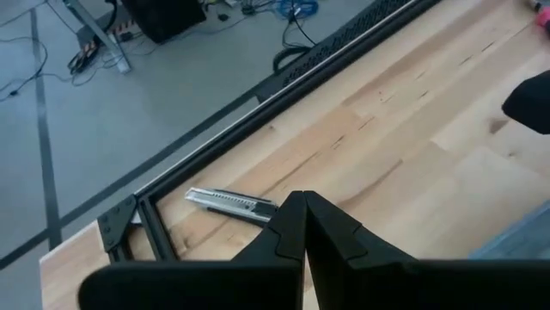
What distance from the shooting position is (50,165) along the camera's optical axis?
184.7 cm

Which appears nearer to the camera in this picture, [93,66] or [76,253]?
[76,253]

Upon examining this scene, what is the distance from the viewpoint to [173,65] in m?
2.115

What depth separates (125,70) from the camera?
2.217 m

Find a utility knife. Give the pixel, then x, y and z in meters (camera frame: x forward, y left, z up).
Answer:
(229, 201), at (0.368, 0.062, -0.057)

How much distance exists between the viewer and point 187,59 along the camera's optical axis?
6.880 feet

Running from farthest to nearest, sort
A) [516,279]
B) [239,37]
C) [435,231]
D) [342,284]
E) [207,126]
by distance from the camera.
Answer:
[239,37], [207,126], [435,231], [342,284], [516,279]

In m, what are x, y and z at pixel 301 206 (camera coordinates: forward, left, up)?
(0.090, -0.008, -0.016)

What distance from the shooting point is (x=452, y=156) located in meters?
0.339

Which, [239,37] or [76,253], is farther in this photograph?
[239,37]

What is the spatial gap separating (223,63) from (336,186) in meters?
1.799

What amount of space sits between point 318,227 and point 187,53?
7.635ft

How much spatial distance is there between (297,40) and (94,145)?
1529mm

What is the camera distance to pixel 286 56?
178.8cm

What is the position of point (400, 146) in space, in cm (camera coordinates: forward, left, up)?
(36.4, -16.1, 1.4)

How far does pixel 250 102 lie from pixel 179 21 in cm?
116.5

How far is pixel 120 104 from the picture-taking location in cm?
201.8

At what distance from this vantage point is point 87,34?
9.140 feet
